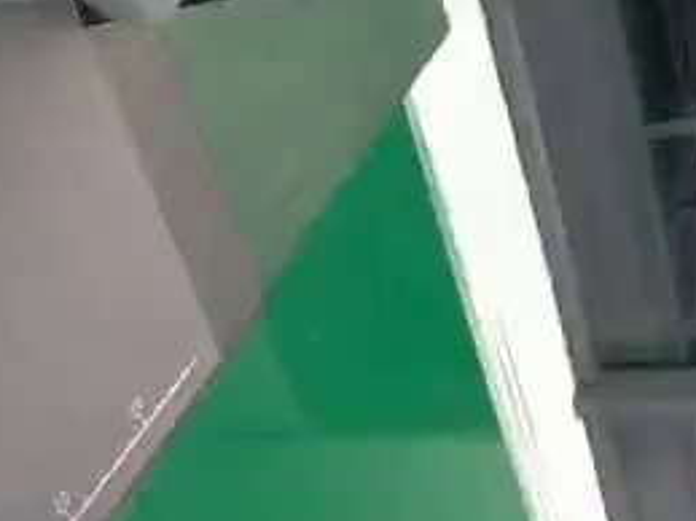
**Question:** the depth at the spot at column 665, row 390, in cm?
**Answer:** 273.7 centimeters.

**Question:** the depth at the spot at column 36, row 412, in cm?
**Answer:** 35.5 centimeters.

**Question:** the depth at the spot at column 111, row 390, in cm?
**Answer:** 38.8 centimeters.

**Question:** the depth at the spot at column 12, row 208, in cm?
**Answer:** 34.8 centimeters.

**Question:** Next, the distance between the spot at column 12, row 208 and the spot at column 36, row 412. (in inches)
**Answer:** 2.5 inches.

